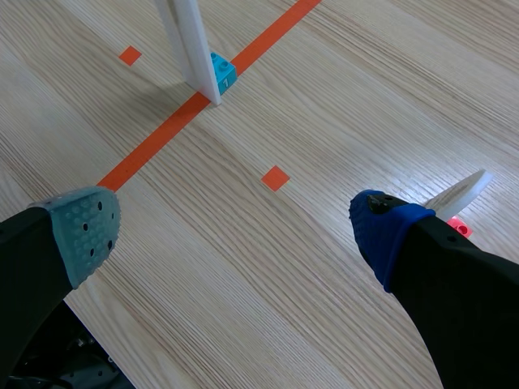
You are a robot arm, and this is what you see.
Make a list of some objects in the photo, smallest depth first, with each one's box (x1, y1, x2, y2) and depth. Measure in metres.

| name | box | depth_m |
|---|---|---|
| white upright board | [155, 0, 221, 105] | 0.241 |
| red toy block | [447, 216, 473, 238] | 0.261 |
| red toy block | [262, 165, 290, 191] | 0.300 |
| teal toy block | [211, 53, 238, 95] | 0.317 |
| red toy block | [119, 46, 141, 66] | 0.350 |

